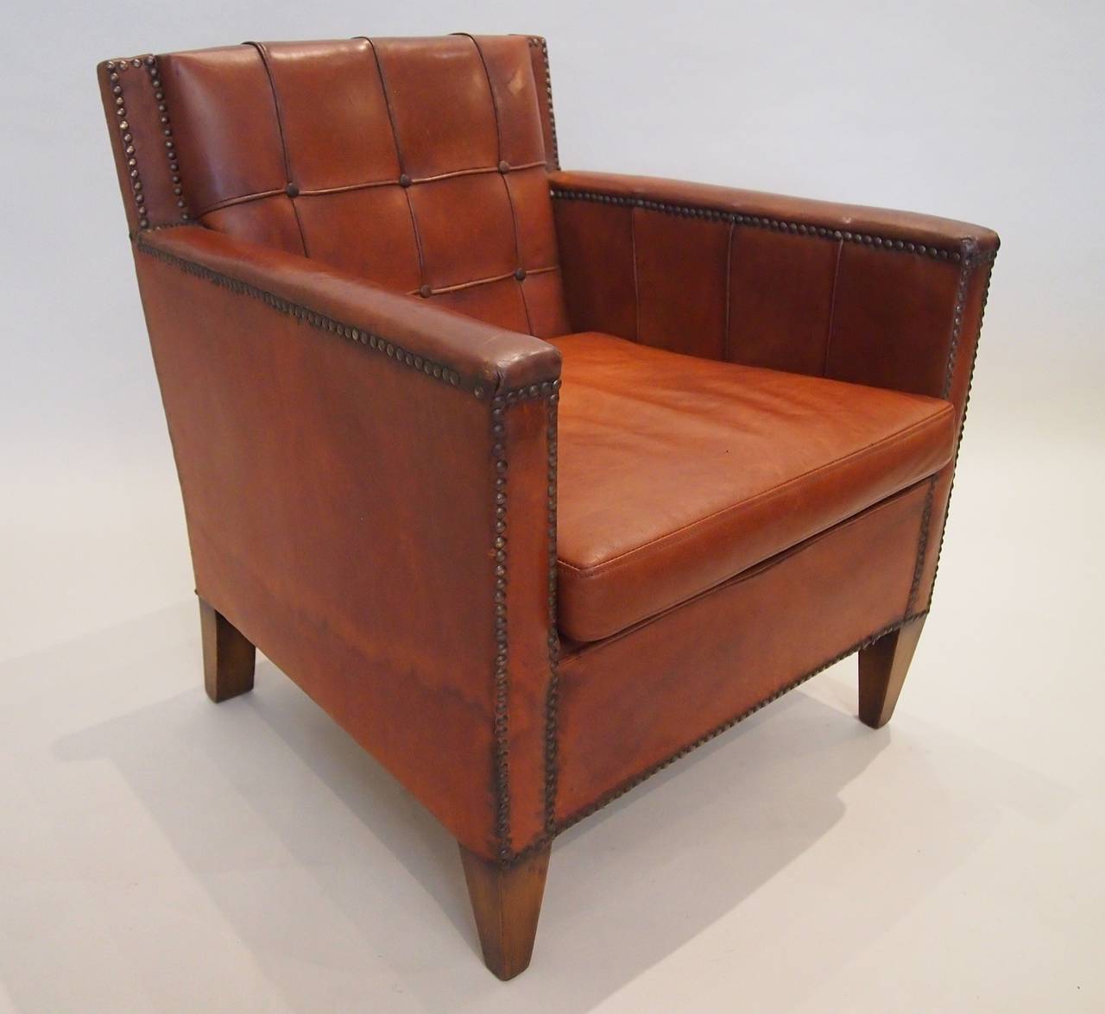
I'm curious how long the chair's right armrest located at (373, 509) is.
around 0.71 meters
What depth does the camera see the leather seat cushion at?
around 1.87 meters
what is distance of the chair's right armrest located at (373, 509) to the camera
around 1.76 meters
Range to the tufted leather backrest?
around 2.21 meters
